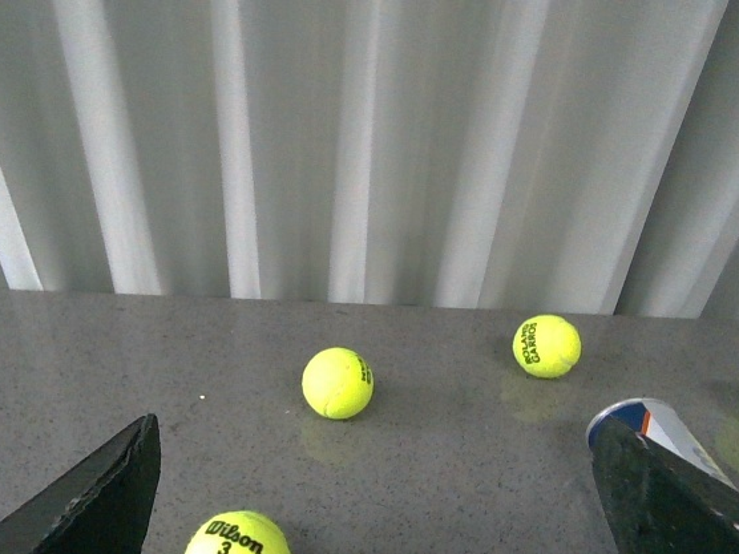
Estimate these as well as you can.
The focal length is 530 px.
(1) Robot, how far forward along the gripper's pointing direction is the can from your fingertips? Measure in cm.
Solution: 22.7 cm
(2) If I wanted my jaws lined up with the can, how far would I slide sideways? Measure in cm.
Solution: right: 23.4 cm
